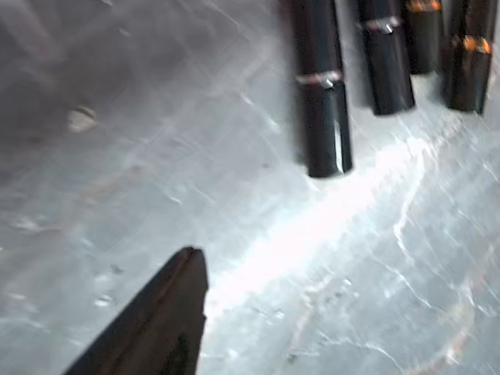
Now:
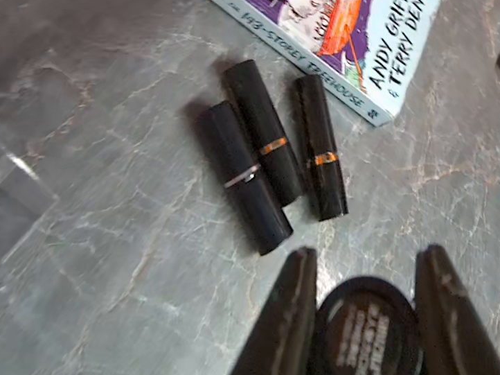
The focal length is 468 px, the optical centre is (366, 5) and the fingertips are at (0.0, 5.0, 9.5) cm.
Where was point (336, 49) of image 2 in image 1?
out of view
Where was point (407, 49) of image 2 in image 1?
out of view
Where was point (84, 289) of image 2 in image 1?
[196, 66]
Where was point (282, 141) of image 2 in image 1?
[434, 3]
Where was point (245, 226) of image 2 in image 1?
[366, 77]
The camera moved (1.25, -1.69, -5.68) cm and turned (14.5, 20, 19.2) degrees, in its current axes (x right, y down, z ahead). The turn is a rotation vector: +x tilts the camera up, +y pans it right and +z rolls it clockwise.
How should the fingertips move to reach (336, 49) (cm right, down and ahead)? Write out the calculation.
In image 1: out of view, so can't triangulate
Depth ≈ 31.1 cm
Right of the camera ≈ -2.0 cm
Down from the camera ≈ 2.7 cm
From the fingertips = (right, down, depth) - fingertips = (-2.0, 2.7, 31.1) - (0.0, 5.0, 9.5) = (-2.0, -2.3, 21.6) cm
Would the fingertips close on that exact spot? no
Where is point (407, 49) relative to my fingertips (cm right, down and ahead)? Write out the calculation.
In image 1: out of view, so can't triangulate
Depth ≈ 34.4 cm
Right of the camera ≈ 3.0 cm
Down from the camera ≈ 3.0 cm
From the fingertips = (right, down, depth) - fingertips = (3.0, 3.0, 34.4) - (0.0, 5.0, 9.5) = (3.0, -2.0, 24.9) cm
Would the fingertips close on that exact spot? no
